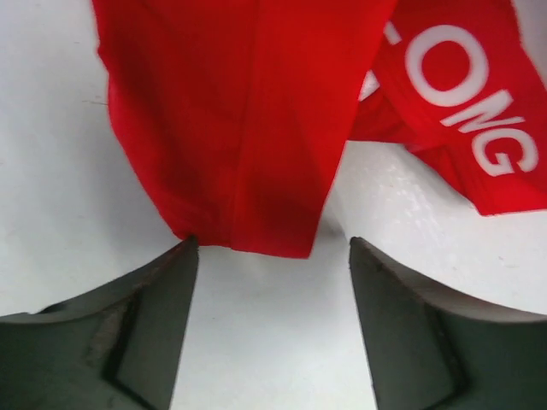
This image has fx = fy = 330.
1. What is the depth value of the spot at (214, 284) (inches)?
approx. 6.3in
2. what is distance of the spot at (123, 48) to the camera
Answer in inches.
approx. 4.3in
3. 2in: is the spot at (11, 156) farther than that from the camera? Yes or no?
yes
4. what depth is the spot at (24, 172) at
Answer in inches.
approx. 5.5in
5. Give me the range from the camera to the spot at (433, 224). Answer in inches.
approx. 6.3in
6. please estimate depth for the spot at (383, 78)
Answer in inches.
approx. 4.2in
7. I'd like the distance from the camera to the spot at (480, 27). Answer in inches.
approx. 3.6in
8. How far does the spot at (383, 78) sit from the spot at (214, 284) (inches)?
approx. 4.5in
